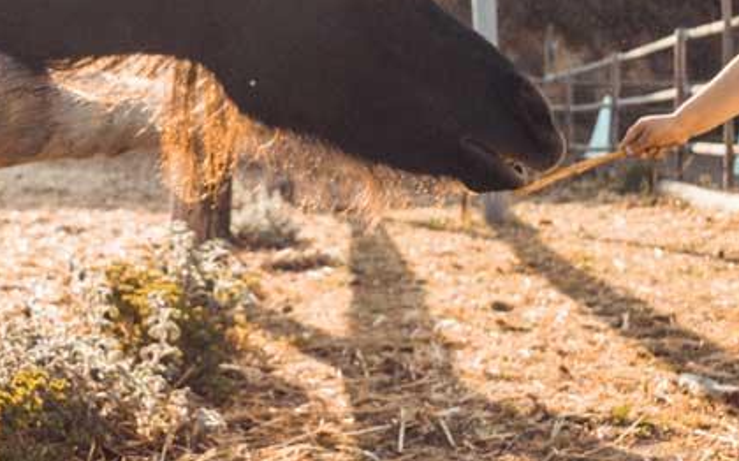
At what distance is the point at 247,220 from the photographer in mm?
7989

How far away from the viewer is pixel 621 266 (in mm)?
7038

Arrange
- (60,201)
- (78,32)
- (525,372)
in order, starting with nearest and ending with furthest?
1. (78,32)
2. (525,372)
3. (60,201)

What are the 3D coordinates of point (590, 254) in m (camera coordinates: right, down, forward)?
(1.38, 0.14, 7.52)

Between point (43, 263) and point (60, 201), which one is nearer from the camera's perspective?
point (43, 263)

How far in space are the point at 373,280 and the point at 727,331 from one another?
2.11 metres

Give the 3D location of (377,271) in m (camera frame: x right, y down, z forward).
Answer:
(0.04, 0.23, 6.87)

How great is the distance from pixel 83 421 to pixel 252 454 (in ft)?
1.64

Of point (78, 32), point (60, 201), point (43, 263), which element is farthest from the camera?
point (60, 201)

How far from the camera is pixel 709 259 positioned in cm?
716

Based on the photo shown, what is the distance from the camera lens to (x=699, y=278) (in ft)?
21.4

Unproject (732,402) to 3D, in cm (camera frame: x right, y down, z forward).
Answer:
(116, 54, 392)

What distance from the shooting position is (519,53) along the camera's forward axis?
71.2 feet

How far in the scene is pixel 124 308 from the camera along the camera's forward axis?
4.24 metres

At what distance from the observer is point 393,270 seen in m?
6.94

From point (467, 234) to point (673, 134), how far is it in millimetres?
6042

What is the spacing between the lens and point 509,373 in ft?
14.4

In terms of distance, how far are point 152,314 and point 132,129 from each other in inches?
45.9

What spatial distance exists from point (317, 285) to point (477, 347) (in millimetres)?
1814

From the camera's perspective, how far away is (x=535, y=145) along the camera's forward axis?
8.87ft

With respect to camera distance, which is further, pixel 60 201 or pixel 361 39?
pixel 60 201

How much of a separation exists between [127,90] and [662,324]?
9.97ft

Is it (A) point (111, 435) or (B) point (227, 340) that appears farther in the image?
(B) point (227, 340)
